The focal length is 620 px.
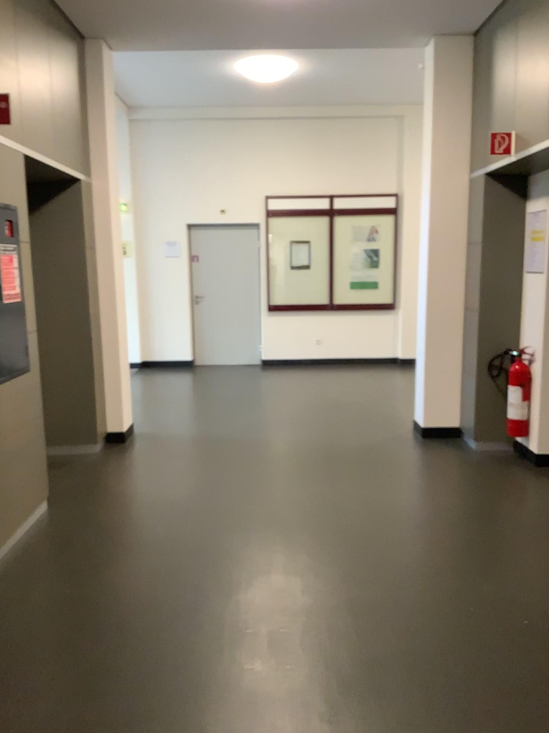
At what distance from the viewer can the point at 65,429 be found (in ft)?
15.2

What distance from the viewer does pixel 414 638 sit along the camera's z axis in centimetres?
240

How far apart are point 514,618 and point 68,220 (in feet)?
12.7

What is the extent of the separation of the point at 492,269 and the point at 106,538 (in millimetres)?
3262

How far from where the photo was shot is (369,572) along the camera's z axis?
291 centimetres

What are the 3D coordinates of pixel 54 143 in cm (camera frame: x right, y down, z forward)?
(-145, -144, 402)

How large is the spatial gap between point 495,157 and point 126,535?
330 cm

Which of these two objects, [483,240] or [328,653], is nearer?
[328,653]

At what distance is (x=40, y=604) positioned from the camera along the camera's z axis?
2.65 m

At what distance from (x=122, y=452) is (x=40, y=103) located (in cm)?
251

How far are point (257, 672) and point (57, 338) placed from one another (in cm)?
310

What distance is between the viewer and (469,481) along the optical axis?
411cm

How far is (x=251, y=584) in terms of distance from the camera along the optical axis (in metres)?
2.82

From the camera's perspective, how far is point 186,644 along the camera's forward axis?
2.38 meters

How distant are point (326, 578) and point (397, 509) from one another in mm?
941

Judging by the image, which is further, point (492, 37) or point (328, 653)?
point (492, 37)

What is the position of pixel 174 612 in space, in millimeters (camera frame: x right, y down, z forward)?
(-426, 1043, 2588)

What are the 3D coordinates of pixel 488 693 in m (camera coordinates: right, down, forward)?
(0.73, 1.13, 2.11)

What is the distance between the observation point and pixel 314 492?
393cm

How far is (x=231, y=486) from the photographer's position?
404 cm

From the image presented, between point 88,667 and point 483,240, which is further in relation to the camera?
point 483,240
